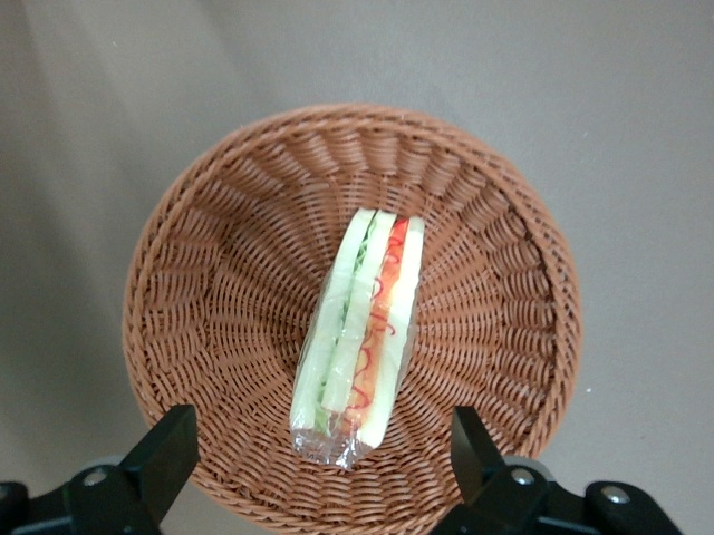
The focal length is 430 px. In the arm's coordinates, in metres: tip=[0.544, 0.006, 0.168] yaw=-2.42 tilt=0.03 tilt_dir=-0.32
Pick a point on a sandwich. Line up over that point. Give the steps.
Sandwich: pixel (363, 334)
Going straight down, the gripper lands at: (337, 361)
Error right in the picture: about 0.014 m
Error up in the picture: about 0.009 m
Picture right, in the arm's axes = (cos(yaw), sin(yaw)) = (cos(-2.42), sin(-2.42)) = (-0.751, -0.661)
Picture up, in the arm's axes = (-sin(yaw), cos(yaw)) = (0.661, -0.751)
Move = error right * picture right + error up * picture up = 0.014 * (-0.751, -0.661) + 0.009 * (0.661, -0.751) = (-0.005, -0.016) m
Target = tip + move = (0.544, 0.006) + (-0.005, -0.016) = (0.539, -0.010) m
Distance to move = sqrt((-0.005)^2 + (-0.016)^2) = 0.017 m
Already lined up (within 0.02 m)? 0.017 < 0.02, so yes
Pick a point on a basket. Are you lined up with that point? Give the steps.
Basket: pixel (223, 278)
Going straight down, the gripper lands at: (337, 361)
Error right in the picture: about -0.089 m
Error up in the picture: about 0.028 m
Picture right, in the arm's axes = (cos(yaw), sin(yaw)) = (cos(-2.42), sin(-2.42)) = (-0.751, -0.661)
Picture up, in the arm's axes = (-sin(yaw), cos(yaw)) = (0.661, -0.751)
Move = error right * picture right + error up * picture up = -0.089 * (-0.751, -0.661) + 0.028 * (0.661, -0.751) = (0.085, 0.038) m
Target = tip + move = (0.544, 0.006) + (0.085, 0.038) = (0.629, 0.044) m
Distance to move = sqrt(0.085^2 + 0.038^2) = 0.093 m
Lined up (within 0.02 m)? 0.093 >= 0.02, so no
